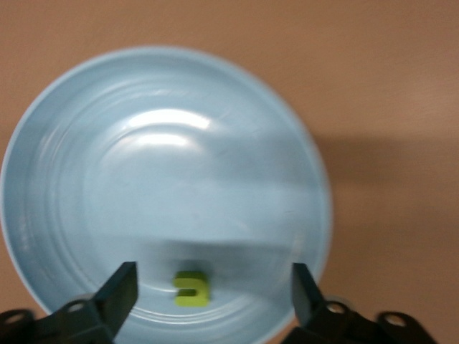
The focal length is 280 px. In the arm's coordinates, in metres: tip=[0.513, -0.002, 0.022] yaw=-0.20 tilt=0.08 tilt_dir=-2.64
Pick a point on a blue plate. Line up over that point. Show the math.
Blue plate: at (86, 180)
Spot straight below the gripper: (218, 261)
Offset right in the image ≈ -0.087 m
Offset up in the image ≈ 0.058 m
Image right, in the arm's axes = (cos(yaw), sin(yaw)) = (cos(-0.20), sin(-0.20)) = (0.980, -0.199)
Image up, in the arm's axes = (-sin(yaw), cos(yaw)) = (0.199, 0.980)
Move = offset right * image right + offset up * image up = -0.087 * (0.980, -0.199) + 0.058 * (0.199, 0.980) = (-0.074, 0.074) m
New position = tip + move = (0.513, -0.002) + (-0.074, 0.074) = (0.439, 0.072) m
Distance to move = sqrt((-0.074)^2 + 0.074^2) = 0.105 m
Already lined up (within 0.02 m)? 0.105 >= 0.02, so no
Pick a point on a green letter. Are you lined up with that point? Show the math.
Green letter: at (191, 289)
Spot straight below the gripper: (218, 261)
Offset right in the image ≈ -0.019 m
Offset up in the image ≈ -0.018 m
Image right, in the arm's axes = (cos(yaw), sin(yaw)) = (cos(-0.20), sin(-0.20)) = (0.980, -0.199)
Image up, in the arm's axes = (-sin(yaw), cos(yaw)) = (0.199, 0.980)
Move = offset right * image right + offset up * image up = -0.019 * (0.980, -0.199) + (-0.018) * (0.199, 0.980) = (-0.022, -0.014) m
New position = tip + move = (0.513, -0.002) + (-0.022, -0.014) = (0.491, -0.016) m
Distance to move = sqrt((-0.022)^2 + (-0.014)^2) = 0.026 m
Lined up (within 0.02 m)? 0.026 >= 0.02, so no
